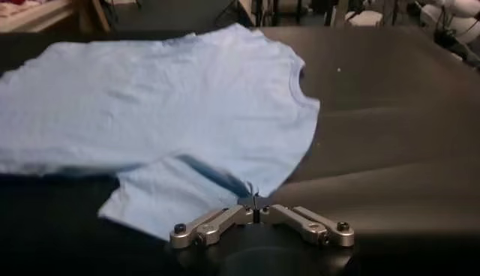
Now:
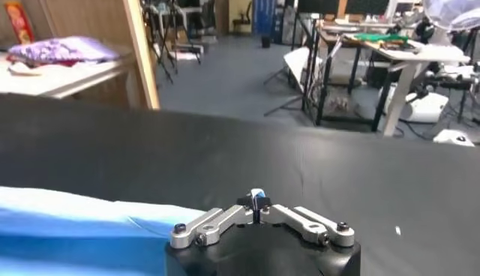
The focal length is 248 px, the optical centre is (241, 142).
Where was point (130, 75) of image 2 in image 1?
[82, 15]
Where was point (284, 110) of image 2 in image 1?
hidden
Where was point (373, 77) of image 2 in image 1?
[317, 5]
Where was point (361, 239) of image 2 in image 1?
[315, 77]
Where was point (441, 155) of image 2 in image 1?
[364, 33]
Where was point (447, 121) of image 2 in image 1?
hidden
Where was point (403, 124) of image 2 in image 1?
hidden
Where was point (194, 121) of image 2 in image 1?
[177, 34]
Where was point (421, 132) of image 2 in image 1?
hidden
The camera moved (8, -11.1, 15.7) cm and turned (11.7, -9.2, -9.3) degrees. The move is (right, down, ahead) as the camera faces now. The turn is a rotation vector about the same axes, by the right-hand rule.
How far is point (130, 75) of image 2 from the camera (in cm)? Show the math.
In image 1: (82, 15)
Lens distortion: small
Without the rotation = (82, 15) rotated by (-11.7, 9.2, 9.3) degrees = (158, 63)
Parallax in x = 158 - 130 = 28 px
Pixels from centre = 158 - 241 = -83 px
Depth = (focal length · move right - pixels from centre · move ahead) / parallax = (248 · 8 - (-83) · 15.7) / 28 = (1984 - (-1303.1)) / 28 = 3287.1 / 28 = 117.4 cm
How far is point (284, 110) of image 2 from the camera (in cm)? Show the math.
In image 1: hidden, so can't triangulate
Depth by eye ≈ 256.0 cm
